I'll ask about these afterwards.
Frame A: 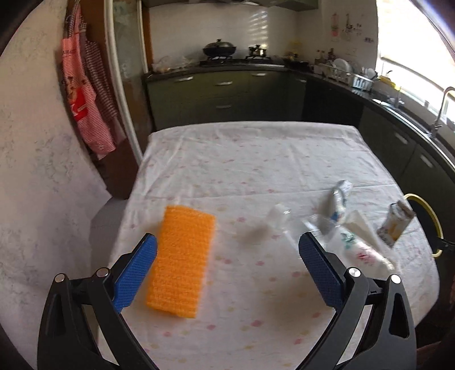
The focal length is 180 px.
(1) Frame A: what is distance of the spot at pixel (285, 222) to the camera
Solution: 22.7cm
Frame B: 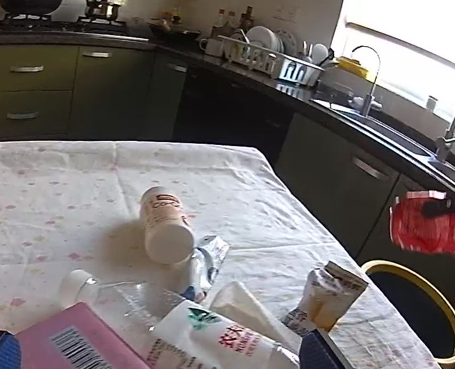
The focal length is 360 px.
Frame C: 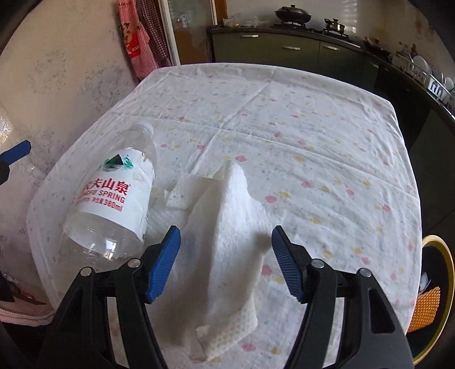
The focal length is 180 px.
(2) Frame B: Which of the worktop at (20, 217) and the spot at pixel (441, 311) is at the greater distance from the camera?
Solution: the spot at pixel (441, 311)
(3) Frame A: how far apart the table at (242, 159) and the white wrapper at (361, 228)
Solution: 25.2cm
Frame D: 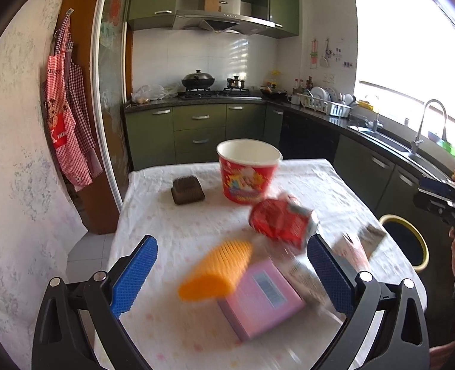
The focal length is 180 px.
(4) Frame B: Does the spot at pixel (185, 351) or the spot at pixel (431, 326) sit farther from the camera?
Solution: the spot at pixel (431, 326)
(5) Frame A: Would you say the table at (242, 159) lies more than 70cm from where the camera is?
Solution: no
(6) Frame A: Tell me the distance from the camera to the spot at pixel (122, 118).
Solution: 76.9cm
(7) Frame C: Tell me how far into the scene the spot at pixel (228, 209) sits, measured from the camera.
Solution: 11.4cm
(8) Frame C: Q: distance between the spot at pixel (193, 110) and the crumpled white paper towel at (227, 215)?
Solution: 19.4cm
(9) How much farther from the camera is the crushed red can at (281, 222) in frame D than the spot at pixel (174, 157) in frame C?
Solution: 8.7cm
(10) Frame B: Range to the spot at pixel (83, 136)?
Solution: 159.3cm
